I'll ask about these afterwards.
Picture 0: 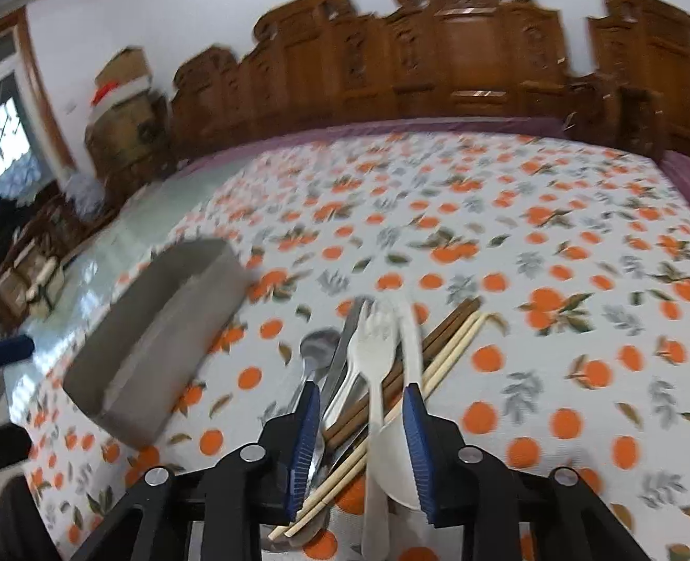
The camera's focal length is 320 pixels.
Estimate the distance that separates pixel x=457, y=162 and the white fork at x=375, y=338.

~34 cm

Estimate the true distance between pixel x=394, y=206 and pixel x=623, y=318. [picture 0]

About 27 cm.

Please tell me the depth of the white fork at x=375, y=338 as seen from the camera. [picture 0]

Estimated at 21 cm.

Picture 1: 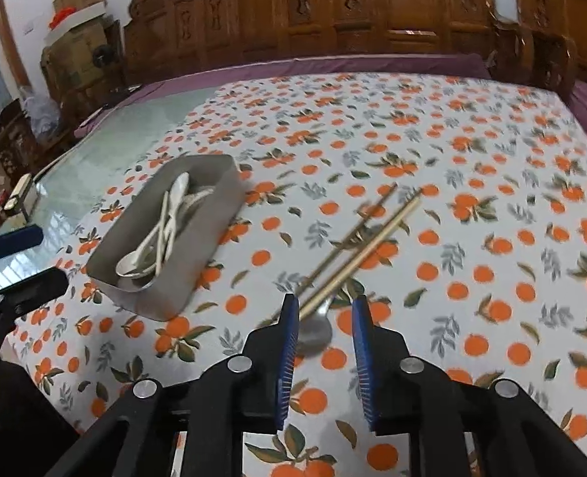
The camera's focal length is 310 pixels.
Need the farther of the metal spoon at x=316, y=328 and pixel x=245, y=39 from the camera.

It would be pixel x=245, y=39.

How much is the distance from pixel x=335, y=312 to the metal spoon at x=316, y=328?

Estimated: 2 cm.

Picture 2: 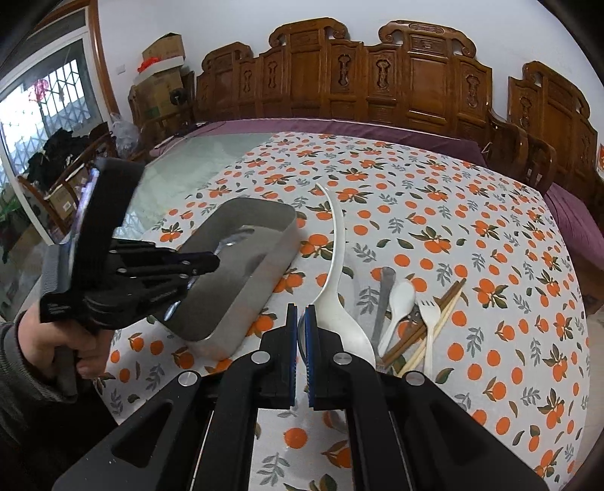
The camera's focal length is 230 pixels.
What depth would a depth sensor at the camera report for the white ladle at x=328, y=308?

15 cm from the camera.

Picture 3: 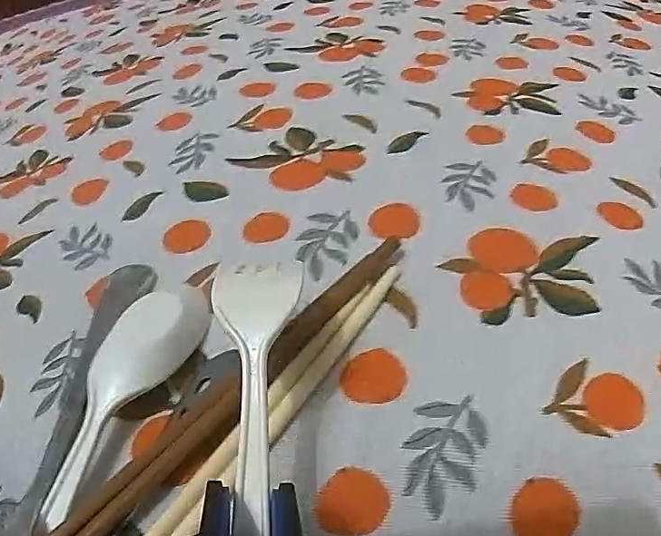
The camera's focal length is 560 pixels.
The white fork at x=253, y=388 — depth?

The camera is 13 cm from the white fork at x=253, y=388.

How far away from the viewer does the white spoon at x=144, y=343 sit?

Looks like 18 cm.

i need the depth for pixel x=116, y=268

Approximately 23 cm.

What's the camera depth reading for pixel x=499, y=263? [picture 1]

It's about 25 cm away.

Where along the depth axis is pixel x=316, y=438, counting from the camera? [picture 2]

16 cm, roughly.

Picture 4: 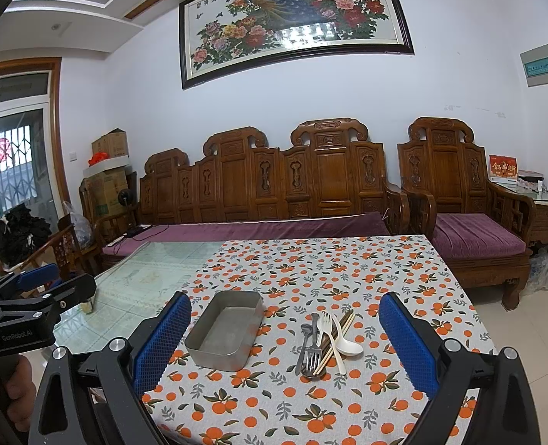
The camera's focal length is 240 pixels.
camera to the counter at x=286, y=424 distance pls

That's 27 cm.

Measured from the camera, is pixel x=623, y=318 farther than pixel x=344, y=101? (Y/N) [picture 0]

N

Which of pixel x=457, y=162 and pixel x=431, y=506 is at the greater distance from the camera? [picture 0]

It's pixel x=457, y=162.

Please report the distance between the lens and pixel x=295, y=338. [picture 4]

Roughly 46 cm from the viewpoint.

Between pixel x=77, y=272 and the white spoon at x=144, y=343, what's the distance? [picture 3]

approx 8 cm

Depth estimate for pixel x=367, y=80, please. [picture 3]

Maybe 32 cm.

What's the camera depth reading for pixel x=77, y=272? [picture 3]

About 23 cm.

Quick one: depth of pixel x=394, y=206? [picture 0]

About 37 cm.

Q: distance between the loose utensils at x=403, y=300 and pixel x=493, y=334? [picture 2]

About 13 cm.

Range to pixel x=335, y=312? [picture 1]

That's 26 cm.

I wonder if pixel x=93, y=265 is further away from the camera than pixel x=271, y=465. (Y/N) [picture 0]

Y

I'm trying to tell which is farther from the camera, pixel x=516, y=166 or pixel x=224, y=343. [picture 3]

The farther one is pixel x=516, y=166.

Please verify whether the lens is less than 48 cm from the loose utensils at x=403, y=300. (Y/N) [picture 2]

Y

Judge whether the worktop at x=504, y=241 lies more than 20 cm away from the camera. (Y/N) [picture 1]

Y

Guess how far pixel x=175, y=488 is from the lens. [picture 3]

Its depth is about 15 cm.

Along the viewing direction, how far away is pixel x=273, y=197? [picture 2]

About 42 cm.

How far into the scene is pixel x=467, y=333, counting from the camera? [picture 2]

20 cm from the camera.

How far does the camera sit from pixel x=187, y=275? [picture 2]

17 cm from the camera.

